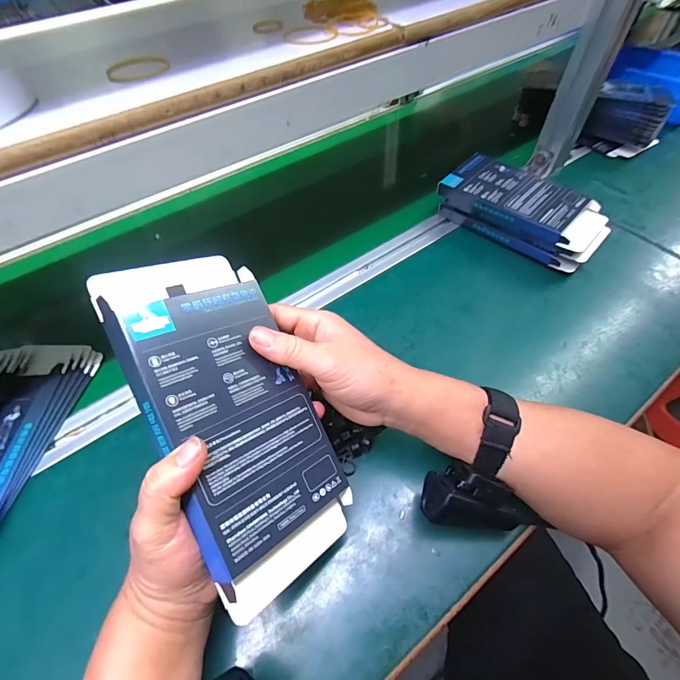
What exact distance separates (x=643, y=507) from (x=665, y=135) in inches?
26.83

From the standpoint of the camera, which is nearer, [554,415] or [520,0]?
[554,415]

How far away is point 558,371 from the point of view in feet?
1.250

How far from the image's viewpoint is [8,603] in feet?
0.900

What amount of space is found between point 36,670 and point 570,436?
412mm

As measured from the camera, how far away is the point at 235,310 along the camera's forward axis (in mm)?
253

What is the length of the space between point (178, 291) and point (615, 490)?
32.7 cm

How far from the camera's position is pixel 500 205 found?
1.461 feet

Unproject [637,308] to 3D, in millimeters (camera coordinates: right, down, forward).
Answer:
(339, -36, 414)

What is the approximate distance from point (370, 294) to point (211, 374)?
26.1 centimetres

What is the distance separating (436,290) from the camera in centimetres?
43.2

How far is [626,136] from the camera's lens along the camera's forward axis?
57.1 cm

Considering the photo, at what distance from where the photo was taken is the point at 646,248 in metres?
0.473

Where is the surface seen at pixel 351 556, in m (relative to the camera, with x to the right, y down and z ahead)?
(0.009, 0.172, 0.290)

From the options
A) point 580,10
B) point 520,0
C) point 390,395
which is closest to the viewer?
point 390,395

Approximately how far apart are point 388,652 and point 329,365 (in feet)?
0.671

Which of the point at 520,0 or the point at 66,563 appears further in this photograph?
the point at 520,0

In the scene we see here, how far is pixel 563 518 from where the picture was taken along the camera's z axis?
27.1 cm

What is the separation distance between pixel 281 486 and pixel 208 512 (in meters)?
0.046

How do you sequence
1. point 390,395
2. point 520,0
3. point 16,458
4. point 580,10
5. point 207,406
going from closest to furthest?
point 207,406 → point 390,395 → point 16,458 → point 520,0 → point 580,10

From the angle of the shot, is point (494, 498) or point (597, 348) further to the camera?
point (597, 348)

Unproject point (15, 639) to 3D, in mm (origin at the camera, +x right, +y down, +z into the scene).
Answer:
(-233, 215, 261)

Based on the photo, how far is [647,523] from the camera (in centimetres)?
24.2
